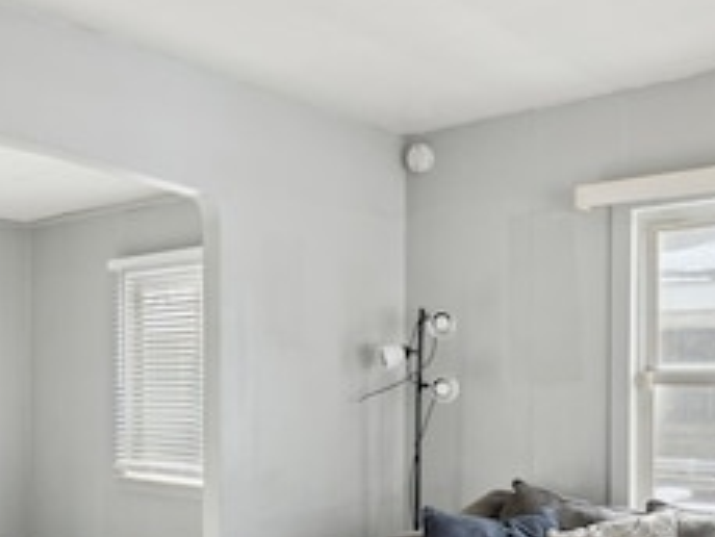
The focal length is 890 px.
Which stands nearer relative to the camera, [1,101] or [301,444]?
[1,101]

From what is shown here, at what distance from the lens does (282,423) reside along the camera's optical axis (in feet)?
12.9

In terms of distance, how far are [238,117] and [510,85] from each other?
3.82 ft

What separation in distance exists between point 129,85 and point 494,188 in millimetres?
1712

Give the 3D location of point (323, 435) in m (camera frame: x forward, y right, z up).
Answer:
(4.11, -0.15, -0.79)

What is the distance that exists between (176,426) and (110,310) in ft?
3.36

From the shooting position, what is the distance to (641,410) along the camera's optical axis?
3.70 meters

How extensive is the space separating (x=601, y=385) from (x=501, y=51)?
1457mm

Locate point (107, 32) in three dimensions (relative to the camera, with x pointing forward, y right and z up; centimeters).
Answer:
(349, -89, 83)

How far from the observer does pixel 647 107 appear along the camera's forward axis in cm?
383

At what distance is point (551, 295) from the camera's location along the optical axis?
13.2ft

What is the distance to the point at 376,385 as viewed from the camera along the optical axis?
4383 mm

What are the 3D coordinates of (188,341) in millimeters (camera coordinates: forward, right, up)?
(5844, -1066, -506)

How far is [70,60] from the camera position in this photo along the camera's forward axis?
3.39 meters

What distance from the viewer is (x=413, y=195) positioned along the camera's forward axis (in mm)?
4639

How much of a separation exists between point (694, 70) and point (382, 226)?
1628mm

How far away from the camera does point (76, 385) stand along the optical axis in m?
6.62

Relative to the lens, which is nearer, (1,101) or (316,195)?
(1,101)

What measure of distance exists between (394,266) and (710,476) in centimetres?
186

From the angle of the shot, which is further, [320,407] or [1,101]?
[320,407]

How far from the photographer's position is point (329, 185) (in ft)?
14.1
